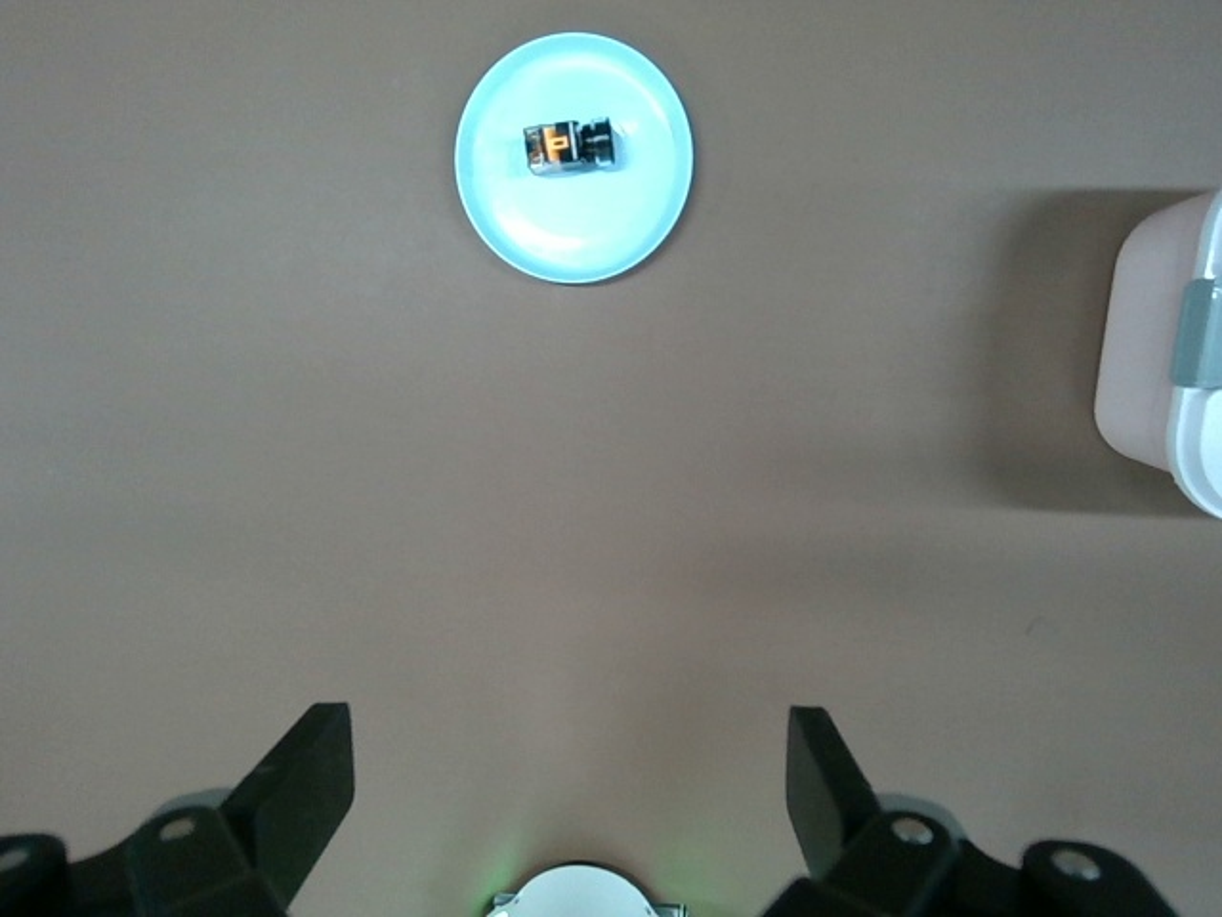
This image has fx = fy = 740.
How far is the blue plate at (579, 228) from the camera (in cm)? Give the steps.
Physical span ≈ 18.4 cm
Opposite edges: (488, 72), (660, 244)
Apparent span = √((660 − 488)² + (244 − 72)²) = 243 px
Depth = focal length × physical span ÷ apparent span = 740 × 18.4 ÷ 243 = 56.0 cm
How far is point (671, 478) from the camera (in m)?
0.634
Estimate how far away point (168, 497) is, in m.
0.662
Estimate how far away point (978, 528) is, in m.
0.627
